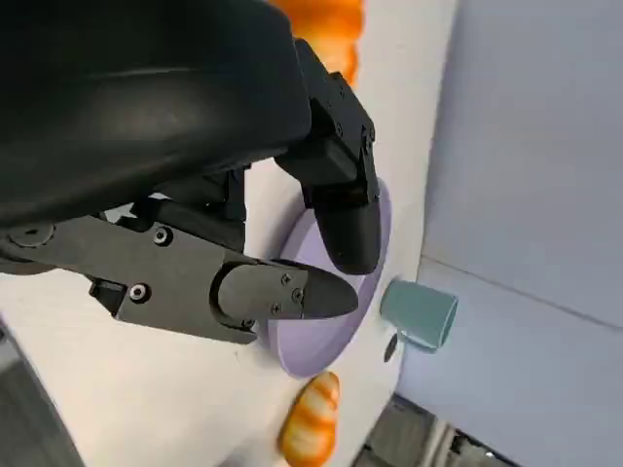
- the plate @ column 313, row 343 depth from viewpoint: 39 cm.
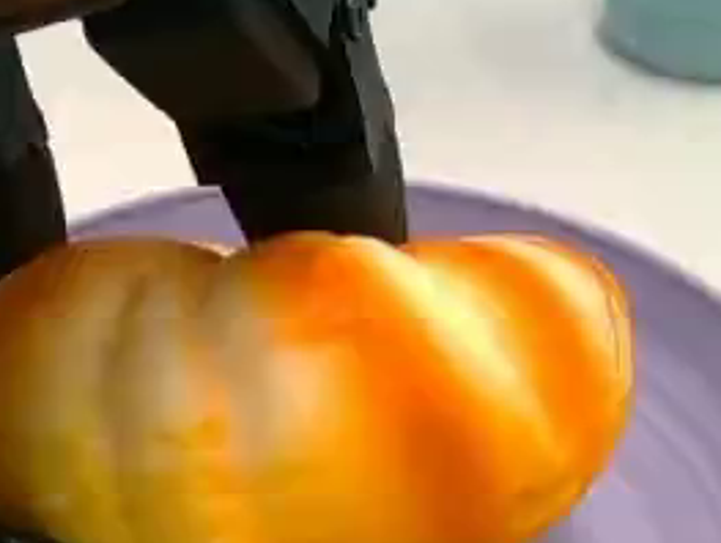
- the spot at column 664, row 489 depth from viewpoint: 21 cm.
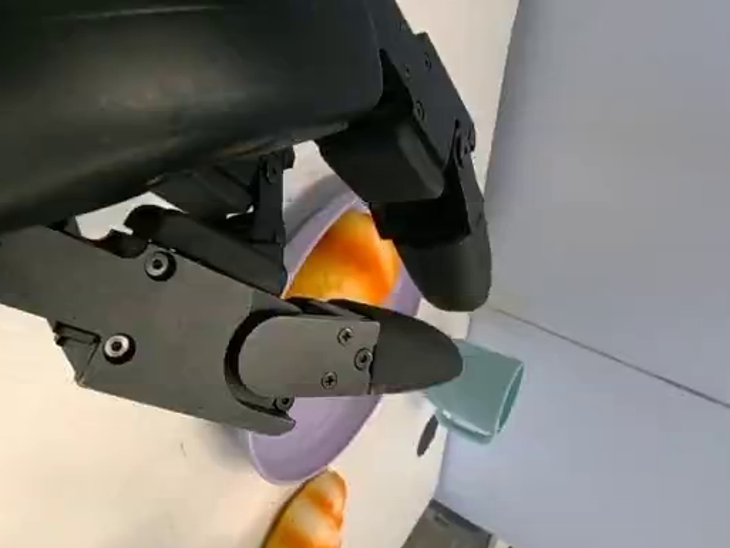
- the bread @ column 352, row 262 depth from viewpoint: 30 cm.
